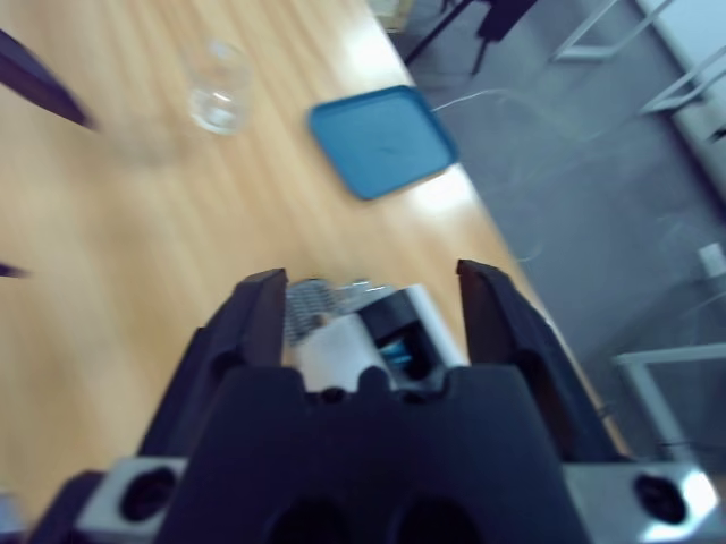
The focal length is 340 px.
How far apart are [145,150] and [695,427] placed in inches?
99.75

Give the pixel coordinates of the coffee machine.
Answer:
(374, 339)

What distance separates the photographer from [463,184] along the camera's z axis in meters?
0.596

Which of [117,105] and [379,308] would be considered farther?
[117,105]

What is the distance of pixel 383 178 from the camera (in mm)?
533

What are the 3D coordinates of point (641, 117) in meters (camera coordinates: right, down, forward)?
(2.085, -1.322, 2.561)

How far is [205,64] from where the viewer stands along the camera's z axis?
47.7 centimetres

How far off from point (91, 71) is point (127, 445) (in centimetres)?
45.5

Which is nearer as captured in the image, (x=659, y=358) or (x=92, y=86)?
(x=92, y=86)

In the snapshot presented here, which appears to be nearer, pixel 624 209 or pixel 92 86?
pixel 92 86

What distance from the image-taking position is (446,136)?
60.0 centimetres

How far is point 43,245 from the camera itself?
1.148 feet

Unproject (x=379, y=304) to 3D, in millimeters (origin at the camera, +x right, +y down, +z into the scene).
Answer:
(5, 12, 232)

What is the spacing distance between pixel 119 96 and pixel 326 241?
31.6cm

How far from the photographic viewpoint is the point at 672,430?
1607mm

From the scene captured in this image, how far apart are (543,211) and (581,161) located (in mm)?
584

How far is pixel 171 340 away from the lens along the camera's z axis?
0.370m

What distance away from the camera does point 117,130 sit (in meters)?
0.408
